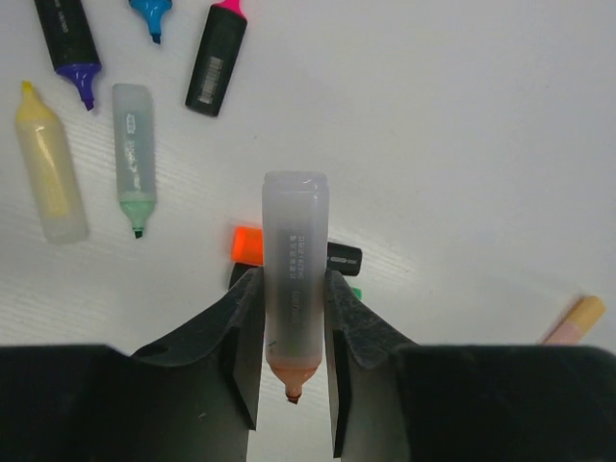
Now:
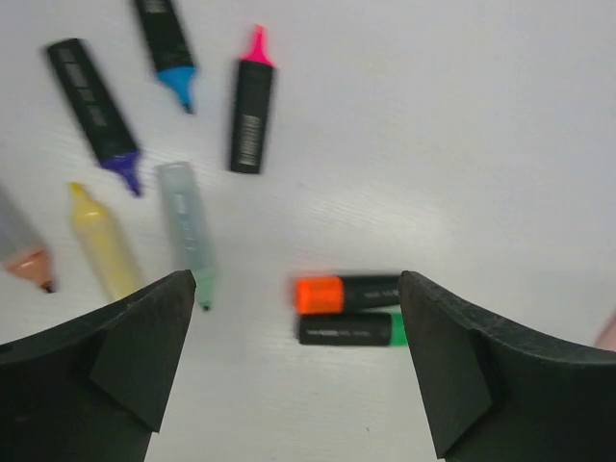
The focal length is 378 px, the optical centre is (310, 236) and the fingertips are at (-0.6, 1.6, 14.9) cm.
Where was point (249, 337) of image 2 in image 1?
[179, 273]
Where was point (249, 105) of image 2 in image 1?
[217, 48]
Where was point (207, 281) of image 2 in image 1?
[144, 206]
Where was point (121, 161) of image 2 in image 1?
[77, 69]
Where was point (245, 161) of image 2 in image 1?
[203, 99]
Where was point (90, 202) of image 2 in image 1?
[38, 102]
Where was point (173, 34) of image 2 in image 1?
out of view
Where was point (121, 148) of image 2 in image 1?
[80, 56]
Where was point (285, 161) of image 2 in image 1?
[243, 110]
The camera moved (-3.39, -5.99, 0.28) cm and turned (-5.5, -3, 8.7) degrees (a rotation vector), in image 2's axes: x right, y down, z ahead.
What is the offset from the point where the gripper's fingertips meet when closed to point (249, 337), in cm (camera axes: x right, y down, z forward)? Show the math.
In image 1: (179, 273)
Lens distortion: small
With the camera's turn undone = (179, 273) rotated by (5.5, 3, -8.7) degrees = (206, 254)
Shift in y = 254 − 337 = -83 px
Pixels from centre = 254 − 236 = 18 px
Depth = (focal length × move down − pixels from centre × move ahead) / shift = (378 × (-5.99) − 18 × 0.28) / (-83) = (-2264.22 − 5.04) / (-83) = -2269.26 / (-83) = 27.3 cm
Right of the camera = (x − centre x) × depth / focal length = (249 − 310) × 27.3 / 378 = -4.4 cm
Down from the camera = (y − centre y) × depth / focal length = (337 − 236) × 27.3 / 378 = 7.3 cm
Offset = (right, down, depth) − fingertips = (-4.4, 7.3, 27.3) − (-0.6, 1.6, 14.9) = (-3.8, 5.7, 12.4) cm
Would closing now pinch that exact spot? no
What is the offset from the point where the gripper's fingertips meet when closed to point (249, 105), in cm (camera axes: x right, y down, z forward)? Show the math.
In image 1: (217, 48)
Lens distortion: small
With the camera's turn undone = (217, 48) rotated by (5.5, 3, -8.7) degrees = (202, 19)
Shift in y = 19 − 105 = -86 px
Pixels from centre = 19 − 236 = -217 px
Depth = (focal length × move down − pixels from centre × move ahead) / shift = (378 × (-5.99) − (-217) × 0.28) / (-86) = (-2264.22 − (-60.76)) / (-86) = -2203.46 / (-86) = 25.6 cm
Right of the camera = (x − centre x) × depth / focal length = (249 − 310) × 25.6 / 378 = -4.1 cm
Down from the camera = (y − centre y) × depth / focal length = (105 − 236) × 25.6 / 378 = -8.9 cm
Offset = (right, down, depth) − fingertips = (-4.1, -8.9, 25.6) − (-0.6, 1.6, 14.9) = (-3.5, -10.5, 10.7) cm
Would closing now pinch that exact spot? no
